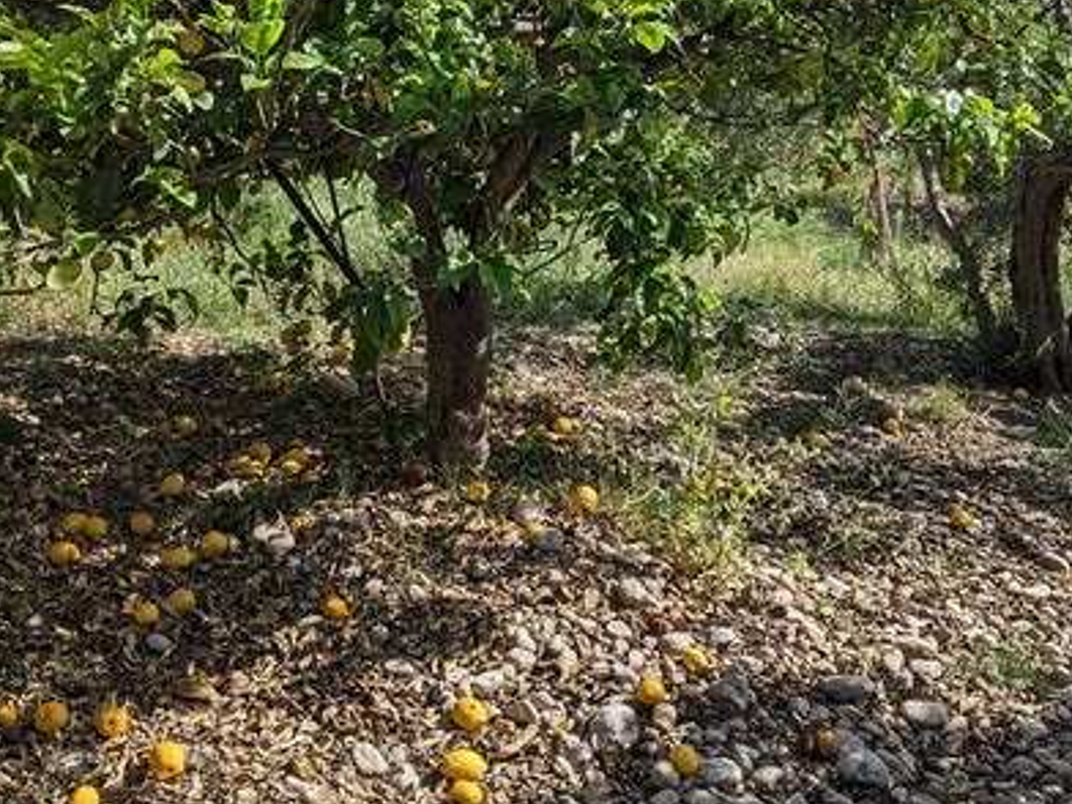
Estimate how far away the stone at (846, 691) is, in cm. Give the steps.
Edges: (817, 689), (875, 689)
True size ≈ 13.4 cm
Size in the image = 875 - 817 = 58 px
Focal length ≈ 1280 px
Depth = focal length · true size / size in the image = 1280 · 13.4 / 58 = 295.7 cm
